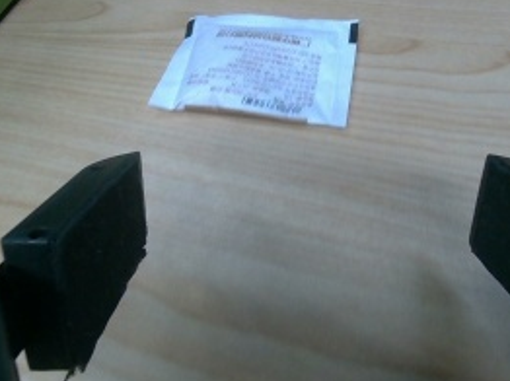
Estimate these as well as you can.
Is the packet small enough across to fit a 150 mm opening? Answer yes or no. Yes
What distance is the packet from the camera at in mm? Use a full sentence. Seen from the camera, the packet lies at a depth of 154 mm.
